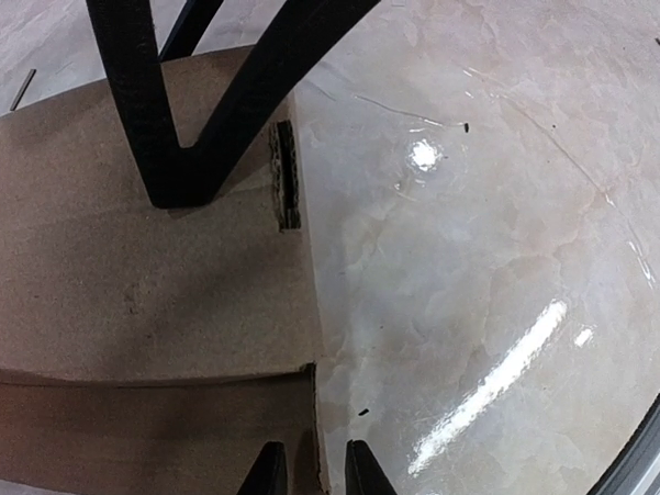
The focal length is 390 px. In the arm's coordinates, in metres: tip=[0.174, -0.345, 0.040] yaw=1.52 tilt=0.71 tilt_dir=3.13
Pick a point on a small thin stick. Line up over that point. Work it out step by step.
Small thin stick: pixel (31, 74)
Where the gripper would land: (316, 437)
Offset right in the image: about -0.169 m
Offset up in the image: about 0.185 m
Image right, in the arm's axes = (cos(yaw), sin(yaw)) = (cos(1.52), sin(1.52)) = (0.051, 0.999)
Image up, in the arm's axes = (-sin(yaw), cos(yaw)) = (-0.999, 0.051)
Move = offset right * image right + offset up * image up = -0.169 * (0.051, 0.999) + 0.185 * (-0.999, 0.051) = (-0.193, -0.159) m
Target = tip + move = (0.174, -0.345) + (-0.193, -0.159) = (-0.019, -0.504) m
Distance to move = sqrt((-0.193)^2 + (-0.159)^2) = 0.250 m
Lined up already (within 0.02 m)? 0.250 >= 0.02, so no
